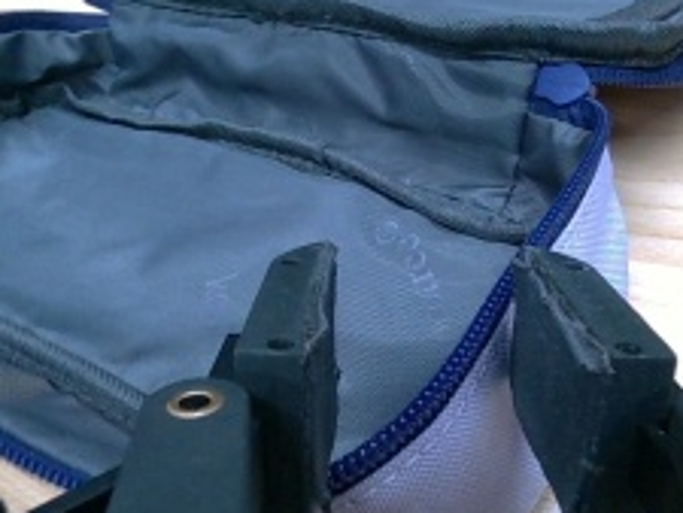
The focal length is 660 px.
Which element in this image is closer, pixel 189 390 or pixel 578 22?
pixel 189 390

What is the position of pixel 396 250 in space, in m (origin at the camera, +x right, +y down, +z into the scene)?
(0.014, -0.001, 0.172)

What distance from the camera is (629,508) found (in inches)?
2.96

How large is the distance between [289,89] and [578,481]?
148mm

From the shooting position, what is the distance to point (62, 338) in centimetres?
16.4

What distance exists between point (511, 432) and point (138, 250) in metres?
0.120

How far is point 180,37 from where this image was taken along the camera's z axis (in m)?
0.208

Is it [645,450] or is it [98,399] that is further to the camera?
[98,399]

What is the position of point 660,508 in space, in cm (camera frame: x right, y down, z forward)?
(3.5, 2.7, 6.9)

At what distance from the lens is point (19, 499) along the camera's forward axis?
0.139 meters

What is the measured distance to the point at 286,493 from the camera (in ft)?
0.250

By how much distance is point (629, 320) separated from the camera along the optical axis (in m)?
0.077

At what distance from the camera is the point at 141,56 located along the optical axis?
8.59 inches

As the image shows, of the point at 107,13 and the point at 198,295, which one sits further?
the point at 107,13

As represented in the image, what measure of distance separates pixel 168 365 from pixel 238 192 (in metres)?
0.055

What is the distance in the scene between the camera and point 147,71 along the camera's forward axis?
0.719 feet

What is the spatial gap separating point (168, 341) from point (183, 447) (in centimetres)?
10.4
